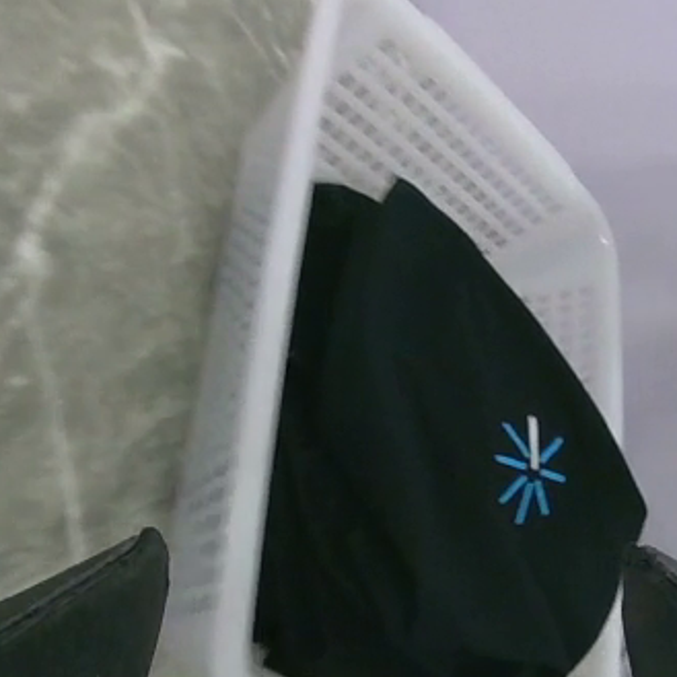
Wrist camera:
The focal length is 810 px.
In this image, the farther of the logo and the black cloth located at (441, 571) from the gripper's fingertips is the logo.
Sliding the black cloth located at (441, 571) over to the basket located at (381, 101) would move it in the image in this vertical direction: up.
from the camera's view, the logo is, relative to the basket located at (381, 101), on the right.
